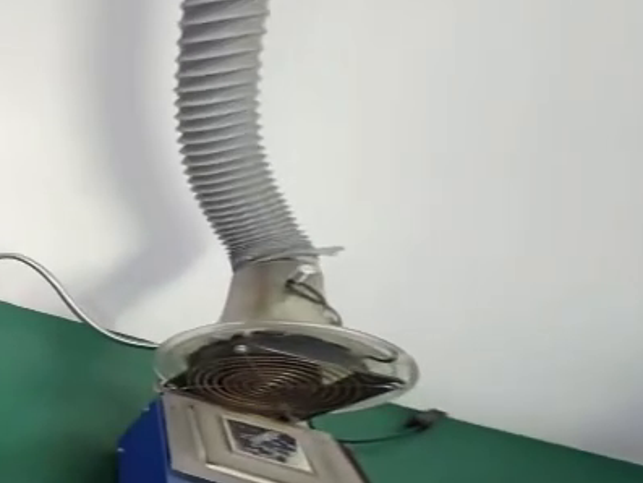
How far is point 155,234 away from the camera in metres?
0.86

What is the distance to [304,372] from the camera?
0.57m

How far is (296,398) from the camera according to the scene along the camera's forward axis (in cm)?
59.1

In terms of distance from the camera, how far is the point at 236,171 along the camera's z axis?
695 mm

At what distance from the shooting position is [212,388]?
585mm

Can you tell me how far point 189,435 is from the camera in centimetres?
49.0

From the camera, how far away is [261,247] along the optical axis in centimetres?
71.1

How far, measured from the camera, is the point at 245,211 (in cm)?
70.1
